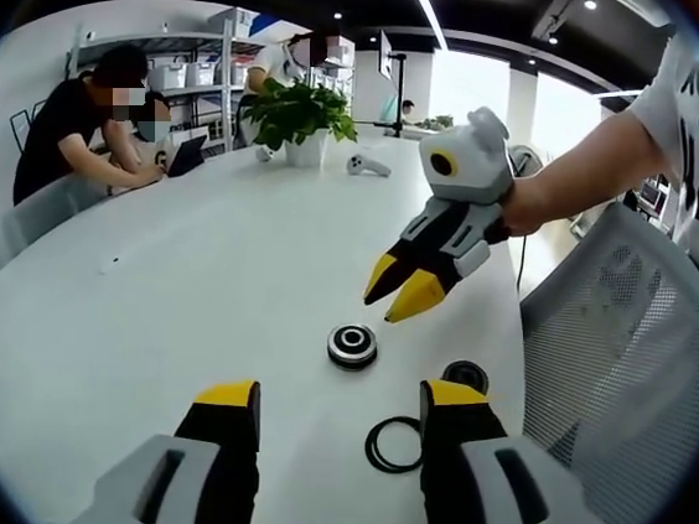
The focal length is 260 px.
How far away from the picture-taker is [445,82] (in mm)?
3899

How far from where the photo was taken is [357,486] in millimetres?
126

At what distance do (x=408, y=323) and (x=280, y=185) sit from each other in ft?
1.70

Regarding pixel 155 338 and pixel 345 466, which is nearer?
pixel 345 466

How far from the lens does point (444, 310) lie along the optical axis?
0.28 meters

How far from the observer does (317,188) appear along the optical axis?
612 millimetres

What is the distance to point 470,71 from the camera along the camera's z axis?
11.833 ft

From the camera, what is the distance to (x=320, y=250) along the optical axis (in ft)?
1.21

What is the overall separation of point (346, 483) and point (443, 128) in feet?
13.42

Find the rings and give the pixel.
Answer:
(395, 445)

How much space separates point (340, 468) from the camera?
0.451ft

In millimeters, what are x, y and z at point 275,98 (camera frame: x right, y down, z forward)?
(-226, -499, 669)

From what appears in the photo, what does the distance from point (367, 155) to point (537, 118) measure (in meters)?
4.83

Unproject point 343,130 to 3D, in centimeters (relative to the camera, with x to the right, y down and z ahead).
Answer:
(-1.7, -38.9, 71.1)

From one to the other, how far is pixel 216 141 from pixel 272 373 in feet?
8.30

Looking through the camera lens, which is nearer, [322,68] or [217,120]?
[217,120]

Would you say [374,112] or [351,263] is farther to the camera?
[374,112]

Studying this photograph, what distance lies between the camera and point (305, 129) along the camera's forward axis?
2.224 feet
